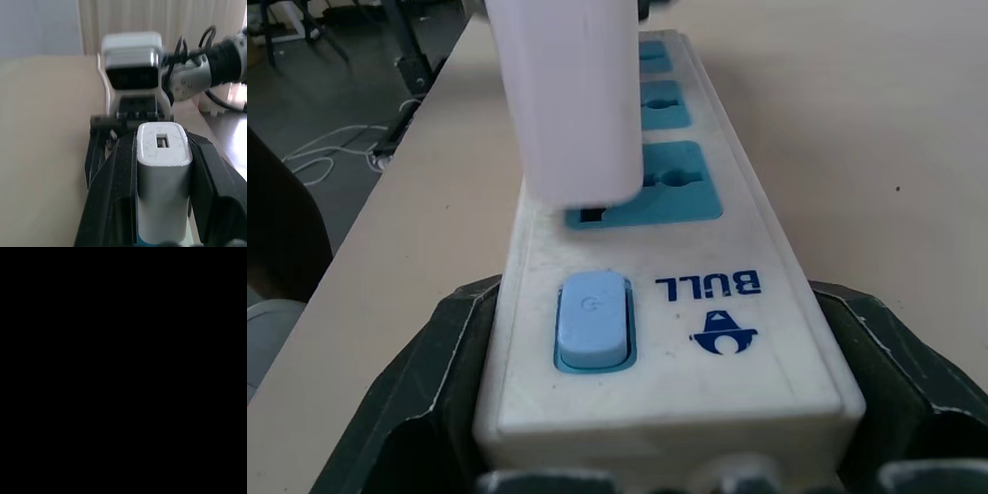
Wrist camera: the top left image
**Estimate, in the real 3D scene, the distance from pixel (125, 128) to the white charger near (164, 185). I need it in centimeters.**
11.1 centimeters

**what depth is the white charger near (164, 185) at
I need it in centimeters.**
7.7 centimeters

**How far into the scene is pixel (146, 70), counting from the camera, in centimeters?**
16.2 centimeters

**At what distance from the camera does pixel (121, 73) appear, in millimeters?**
167 millimeters

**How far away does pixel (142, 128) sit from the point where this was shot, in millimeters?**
97 millimeters

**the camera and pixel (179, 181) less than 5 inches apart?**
yes

